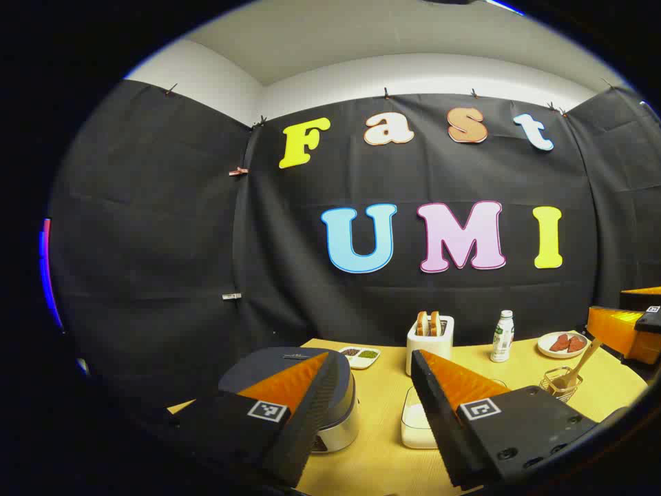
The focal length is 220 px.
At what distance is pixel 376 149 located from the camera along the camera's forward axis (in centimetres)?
92.6

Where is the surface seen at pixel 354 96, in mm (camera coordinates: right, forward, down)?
(89, 1006, -1012)

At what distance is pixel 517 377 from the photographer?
31.3cm

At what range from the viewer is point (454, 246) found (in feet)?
2.50

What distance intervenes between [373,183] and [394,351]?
814 mm

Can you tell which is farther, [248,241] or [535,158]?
[248,241]

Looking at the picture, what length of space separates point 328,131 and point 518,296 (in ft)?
4.10

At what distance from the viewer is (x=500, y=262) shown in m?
0.65

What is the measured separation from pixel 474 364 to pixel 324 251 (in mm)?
769

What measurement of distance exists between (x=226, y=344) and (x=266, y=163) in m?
1.11

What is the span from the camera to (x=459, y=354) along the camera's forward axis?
58.3 cm

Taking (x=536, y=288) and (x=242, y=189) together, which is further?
(x=242, y=189)

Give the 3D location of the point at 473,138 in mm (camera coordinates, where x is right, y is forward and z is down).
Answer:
(611, 719, -573)

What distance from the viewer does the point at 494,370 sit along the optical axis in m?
0.40

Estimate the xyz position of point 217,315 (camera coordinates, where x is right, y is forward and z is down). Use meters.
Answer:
(-0.571, 0.940, 0.367)

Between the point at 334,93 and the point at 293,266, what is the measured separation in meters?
1.20

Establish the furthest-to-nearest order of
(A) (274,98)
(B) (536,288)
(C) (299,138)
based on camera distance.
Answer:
(A) (274,98) → (C) (299,138) → (B) (536,288)

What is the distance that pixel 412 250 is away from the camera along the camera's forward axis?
836mm

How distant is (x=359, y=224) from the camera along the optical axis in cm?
91.6

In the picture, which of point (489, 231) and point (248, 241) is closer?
point (489, 231)

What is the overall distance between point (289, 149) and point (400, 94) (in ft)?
2.35

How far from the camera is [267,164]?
113.5cm

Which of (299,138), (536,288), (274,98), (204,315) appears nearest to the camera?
(536,288)
